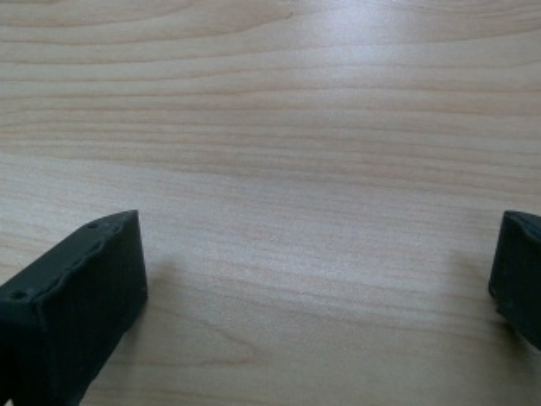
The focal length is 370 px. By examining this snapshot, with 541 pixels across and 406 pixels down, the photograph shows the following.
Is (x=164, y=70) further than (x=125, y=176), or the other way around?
(x=164, y=70)

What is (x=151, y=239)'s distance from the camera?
0.11 metres

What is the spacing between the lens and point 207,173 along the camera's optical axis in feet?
0.38

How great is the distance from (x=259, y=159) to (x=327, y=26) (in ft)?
0.22

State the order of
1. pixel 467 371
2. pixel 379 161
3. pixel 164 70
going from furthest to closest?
pixel 164 70, pixel 379 161, pixel 467 371

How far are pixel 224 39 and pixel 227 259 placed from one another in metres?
0.09

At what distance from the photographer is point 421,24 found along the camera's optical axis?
0.14m

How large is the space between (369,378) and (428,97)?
0.09m

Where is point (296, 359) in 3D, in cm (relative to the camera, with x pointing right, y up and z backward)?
(0.7, -3.9, -9.1)

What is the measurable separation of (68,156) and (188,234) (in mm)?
50

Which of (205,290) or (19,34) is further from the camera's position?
(19,34)

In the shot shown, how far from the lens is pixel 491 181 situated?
0.11m

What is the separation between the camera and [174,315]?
0.10m

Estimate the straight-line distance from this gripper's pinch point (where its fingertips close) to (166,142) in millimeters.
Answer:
55

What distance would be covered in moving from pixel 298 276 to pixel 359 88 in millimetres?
72

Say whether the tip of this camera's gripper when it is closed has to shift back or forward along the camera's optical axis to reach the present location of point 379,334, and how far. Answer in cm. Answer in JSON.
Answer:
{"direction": "back", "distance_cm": 1.9}

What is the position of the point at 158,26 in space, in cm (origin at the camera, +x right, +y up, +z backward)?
(-4.5, 7.1, -14.8)

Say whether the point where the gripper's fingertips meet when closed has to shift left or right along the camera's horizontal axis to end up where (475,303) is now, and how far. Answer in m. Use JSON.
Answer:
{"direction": "right", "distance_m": 0.041}

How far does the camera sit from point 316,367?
0.294 ft

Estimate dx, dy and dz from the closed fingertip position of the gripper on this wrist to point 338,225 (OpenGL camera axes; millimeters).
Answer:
(6, 0, 6)

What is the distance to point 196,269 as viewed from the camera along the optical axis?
102 millimetres

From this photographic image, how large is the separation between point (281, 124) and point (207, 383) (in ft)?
0.26

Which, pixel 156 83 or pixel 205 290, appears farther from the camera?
pixel 156 83

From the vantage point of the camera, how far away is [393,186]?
0.11m

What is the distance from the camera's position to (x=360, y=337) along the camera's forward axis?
92 millimetres

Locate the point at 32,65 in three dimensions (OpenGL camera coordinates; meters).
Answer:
(-0.089, 0.052, -0.141)

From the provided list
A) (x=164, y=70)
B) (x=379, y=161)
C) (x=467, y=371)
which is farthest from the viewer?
(x=164, y=70)
